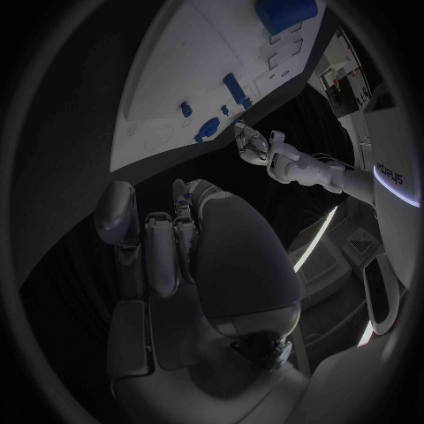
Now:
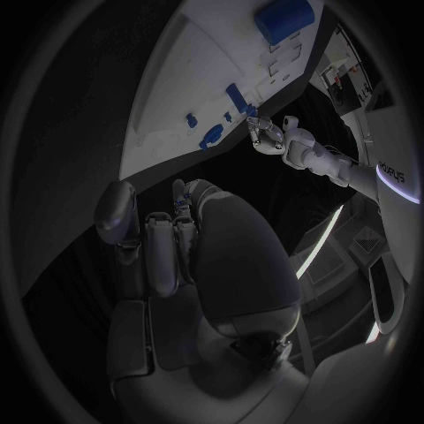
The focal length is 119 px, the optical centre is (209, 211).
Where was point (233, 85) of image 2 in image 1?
[231, 75]
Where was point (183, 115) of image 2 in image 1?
[177, 103]
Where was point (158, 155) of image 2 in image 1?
[151, 146]
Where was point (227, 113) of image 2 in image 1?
[224, 106]
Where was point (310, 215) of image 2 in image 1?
[304, 214]
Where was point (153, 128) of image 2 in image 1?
[144, 115]
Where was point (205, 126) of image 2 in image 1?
[201, 119]
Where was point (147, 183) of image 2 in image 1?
[139, 176]
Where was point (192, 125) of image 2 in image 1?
[186, 115]
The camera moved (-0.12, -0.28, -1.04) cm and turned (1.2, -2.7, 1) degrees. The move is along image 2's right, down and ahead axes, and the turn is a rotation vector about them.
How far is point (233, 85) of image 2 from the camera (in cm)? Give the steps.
Same point in image 1: (231, 75)
Lens distortion: too large to triangulate
Depth ≈ 13.6 cm
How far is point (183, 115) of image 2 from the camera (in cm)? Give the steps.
Same point in image 1: (177, 103)
Lens distortion: too large to triangulate
Depth ≈ 14.2 cm
